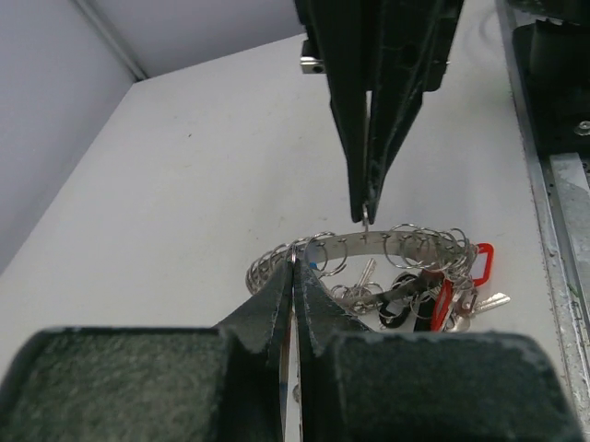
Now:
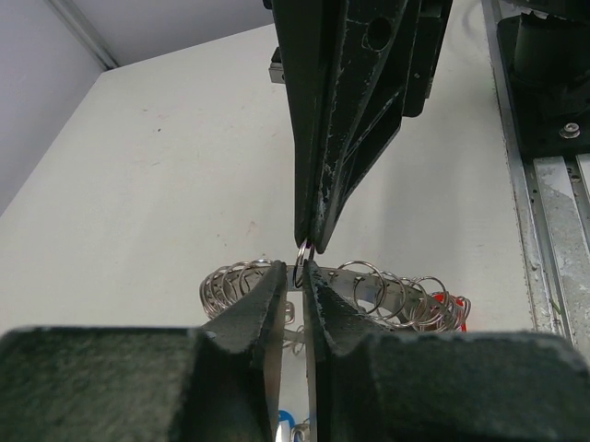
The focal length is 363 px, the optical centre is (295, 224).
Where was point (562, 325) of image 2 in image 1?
[580, 307]
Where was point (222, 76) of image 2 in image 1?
[249, 85]
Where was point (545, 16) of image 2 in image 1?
[560, 22]
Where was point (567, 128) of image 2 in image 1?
[581, 126]
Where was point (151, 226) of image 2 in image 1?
[185, 223]
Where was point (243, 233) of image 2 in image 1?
[274, 227]
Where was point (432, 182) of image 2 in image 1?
[453, 178]
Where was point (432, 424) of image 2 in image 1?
on the gripper
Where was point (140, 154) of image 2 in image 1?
[172, 157]
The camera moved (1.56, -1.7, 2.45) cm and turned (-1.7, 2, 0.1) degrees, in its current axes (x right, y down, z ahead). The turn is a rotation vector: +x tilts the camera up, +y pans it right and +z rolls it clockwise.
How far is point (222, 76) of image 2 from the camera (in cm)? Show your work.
Match in image 1: (249, 85)
Lens distortion: small
Without the rotation = (249, 85) rotated by (1.7, -2, -0.1) degrees = (235, 72)
Parallax in x = 235 - 222 = 13 px
Pixels from centre = 235 - 295 = -60 px
Depth = (focal length * move right - pixels from centre * move ahead) / parallax = (363 * 1.56 - (-60) * 2.45) / 13 = (566.28 - (-147)) / 13 = 713.28 / 13 = 54.9 cm
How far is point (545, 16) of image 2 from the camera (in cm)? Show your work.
Match in image 1: (560, 22)
Lens distortion: small
Without the rotation = (560, 22) rotated by (1.7, -2, -0.1) degrees = (545, 12)
Parallax in y = 12 - 16 = -4 px, too small to triangulate
Depth: about 28.3 cm
